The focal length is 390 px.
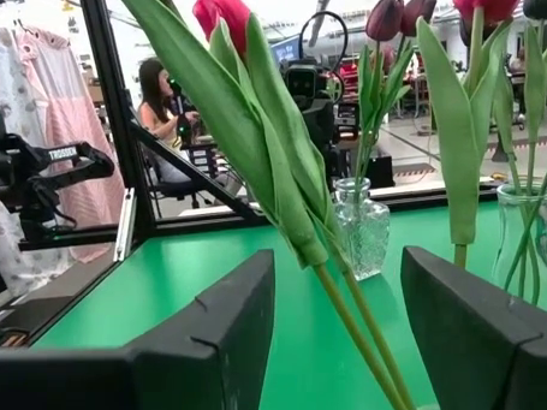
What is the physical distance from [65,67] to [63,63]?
0.04m

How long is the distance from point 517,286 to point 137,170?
66.8 cm

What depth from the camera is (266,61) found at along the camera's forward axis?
15.7 cm

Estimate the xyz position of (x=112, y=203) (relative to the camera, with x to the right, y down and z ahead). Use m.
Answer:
(-1.515, -0.014, 3.768)

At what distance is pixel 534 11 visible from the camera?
0.34 meters

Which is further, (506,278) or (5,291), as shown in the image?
(5,291)

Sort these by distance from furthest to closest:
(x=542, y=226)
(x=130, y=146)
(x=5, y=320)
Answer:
(x=5, y=320) > (x=130, y=146) > (x=542, y=226)

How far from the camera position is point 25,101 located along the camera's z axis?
2.94 metres

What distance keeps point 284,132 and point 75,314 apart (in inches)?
20.57

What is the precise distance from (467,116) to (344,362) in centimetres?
28.7

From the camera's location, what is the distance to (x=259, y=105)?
154mm

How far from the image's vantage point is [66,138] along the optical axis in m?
3.20

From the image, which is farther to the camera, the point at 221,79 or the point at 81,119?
the point at 81,119

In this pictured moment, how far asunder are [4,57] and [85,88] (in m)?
0.81

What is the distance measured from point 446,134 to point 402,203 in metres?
0.64

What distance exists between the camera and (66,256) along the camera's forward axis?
341.9cm

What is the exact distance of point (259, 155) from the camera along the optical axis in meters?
0.14

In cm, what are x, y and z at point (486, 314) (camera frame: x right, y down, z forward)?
(3.6, 1.9, 6.4)

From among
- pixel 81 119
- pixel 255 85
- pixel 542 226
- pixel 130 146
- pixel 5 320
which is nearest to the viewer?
pixel 255 85

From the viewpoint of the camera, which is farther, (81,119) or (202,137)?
(81,119)

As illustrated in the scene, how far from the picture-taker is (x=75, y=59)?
3510mm

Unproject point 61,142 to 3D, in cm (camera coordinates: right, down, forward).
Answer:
(-165.5, -49.3, 313.6)

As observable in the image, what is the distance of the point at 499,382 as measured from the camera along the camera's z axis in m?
0.06
